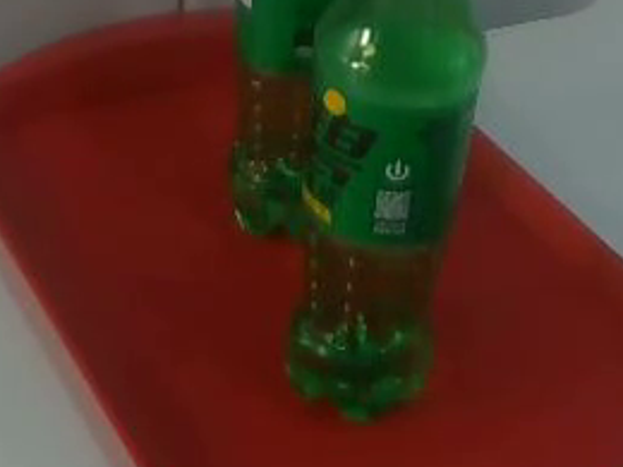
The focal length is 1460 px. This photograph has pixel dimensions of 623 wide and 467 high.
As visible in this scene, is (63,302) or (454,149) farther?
(63,302)

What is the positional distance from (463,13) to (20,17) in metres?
0.332

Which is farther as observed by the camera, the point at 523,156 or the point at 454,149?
the point at 523,156

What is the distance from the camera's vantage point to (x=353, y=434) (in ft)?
1.948

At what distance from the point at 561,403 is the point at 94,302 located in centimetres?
20.6

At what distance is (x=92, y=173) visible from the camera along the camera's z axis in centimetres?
72.9

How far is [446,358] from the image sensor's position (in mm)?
636

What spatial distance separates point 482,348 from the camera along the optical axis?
0.644m

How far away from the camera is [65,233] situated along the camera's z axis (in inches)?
27.04

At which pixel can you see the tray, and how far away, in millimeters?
(97, 228), 691 millimeters

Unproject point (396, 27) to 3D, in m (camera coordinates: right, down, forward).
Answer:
(0.028, -0.069, 0.502)

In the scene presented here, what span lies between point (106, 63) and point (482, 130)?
203mm

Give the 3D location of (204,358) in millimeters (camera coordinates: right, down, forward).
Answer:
(-45, 53, 624)

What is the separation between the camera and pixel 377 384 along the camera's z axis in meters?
0.594

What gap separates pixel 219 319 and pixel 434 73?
0.609 ft

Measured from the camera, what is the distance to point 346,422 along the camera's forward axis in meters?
0.598

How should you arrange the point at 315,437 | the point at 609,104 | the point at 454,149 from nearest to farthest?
the point at 454,149 < the point at 315,437 < the point at 609,104

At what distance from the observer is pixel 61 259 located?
0.670 m
